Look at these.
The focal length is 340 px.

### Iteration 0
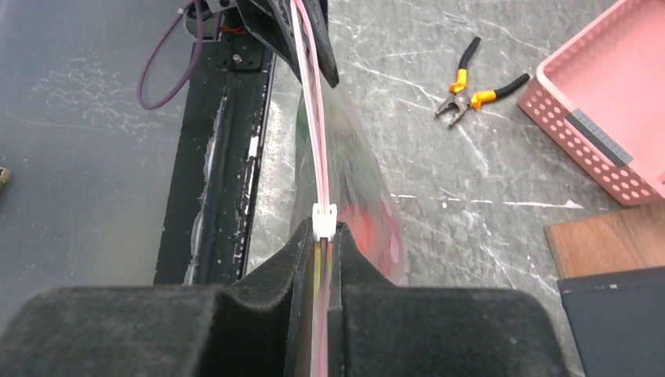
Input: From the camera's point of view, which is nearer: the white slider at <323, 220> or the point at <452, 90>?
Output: the white slider at <323, 220>
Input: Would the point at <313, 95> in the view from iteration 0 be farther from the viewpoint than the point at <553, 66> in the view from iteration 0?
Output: no

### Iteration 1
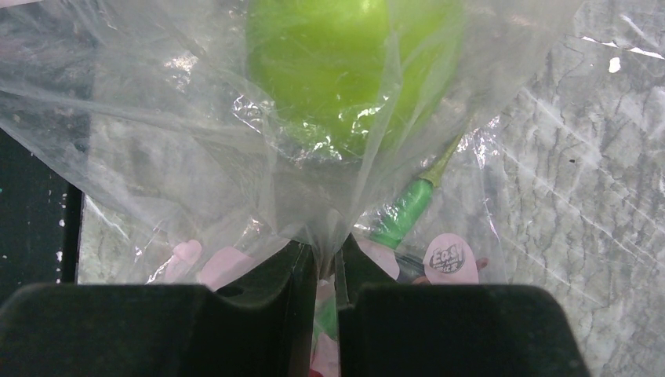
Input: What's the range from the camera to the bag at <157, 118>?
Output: 0.178 metres
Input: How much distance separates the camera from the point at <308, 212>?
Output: 0.184 metres
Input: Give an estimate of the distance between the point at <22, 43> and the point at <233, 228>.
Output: 0.142 metres
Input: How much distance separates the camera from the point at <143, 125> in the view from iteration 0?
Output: 0.507 metres

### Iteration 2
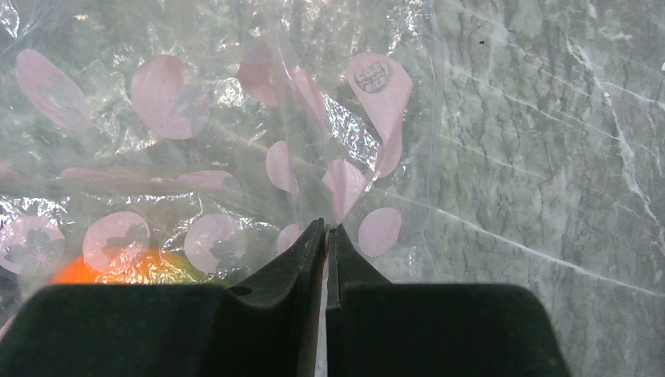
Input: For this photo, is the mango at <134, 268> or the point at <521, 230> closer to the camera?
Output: the mango at <134, 268>
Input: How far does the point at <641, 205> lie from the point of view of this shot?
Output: 0.208 metres

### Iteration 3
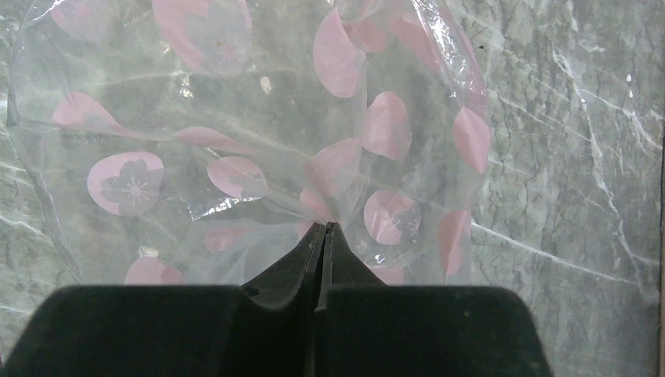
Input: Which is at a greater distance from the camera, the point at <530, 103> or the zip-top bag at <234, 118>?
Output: the point at <530, 103>
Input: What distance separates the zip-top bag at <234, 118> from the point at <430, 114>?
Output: 0.106 metres
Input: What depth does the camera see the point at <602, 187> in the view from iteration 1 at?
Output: 0.179 metres
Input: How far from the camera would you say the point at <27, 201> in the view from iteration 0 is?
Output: 0.495 metres
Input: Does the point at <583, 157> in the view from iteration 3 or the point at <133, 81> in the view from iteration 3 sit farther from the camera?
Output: the point at <583, 157> in the view from iteration 3
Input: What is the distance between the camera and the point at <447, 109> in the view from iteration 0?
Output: 0.479 metres
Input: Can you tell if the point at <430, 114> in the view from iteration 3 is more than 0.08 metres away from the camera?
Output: yes
